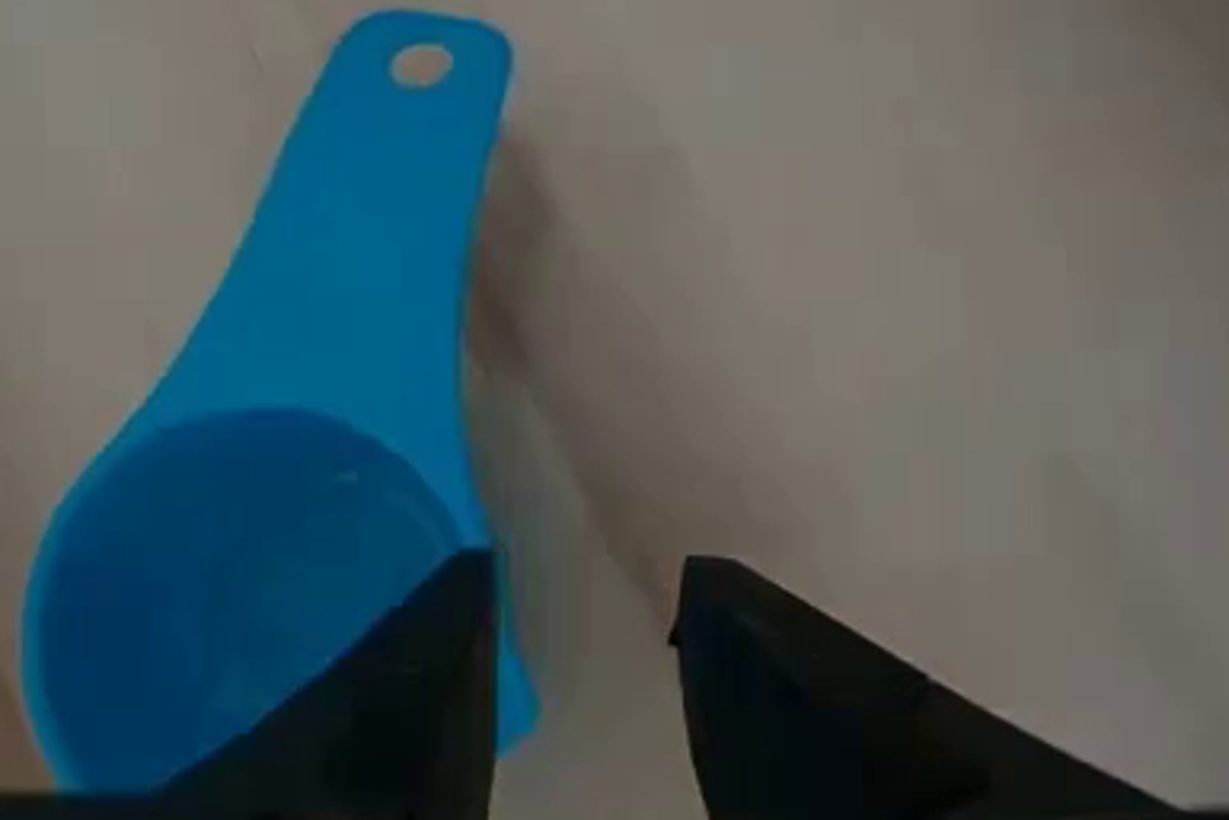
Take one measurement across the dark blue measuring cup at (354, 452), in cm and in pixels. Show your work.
True span: about 5.5 cm
Opposite edges: (183, 349), (489, 534)
Span in pixels = sqrt((489 - 183)^2 + (534 - 349)^2) = 358 px
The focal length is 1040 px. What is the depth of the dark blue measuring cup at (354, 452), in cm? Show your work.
Distance = focal length * true span / span in pixels = 1040 * 5.5 / 358 = 16.0 cm
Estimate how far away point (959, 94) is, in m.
0.18
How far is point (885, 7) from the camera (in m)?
0.19
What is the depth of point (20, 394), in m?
0.20
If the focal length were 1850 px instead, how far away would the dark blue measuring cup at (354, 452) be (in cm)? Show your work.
Distance = focal length * true span / span in pixels = 1850 * 5.5 / 358 = 28.4 cm
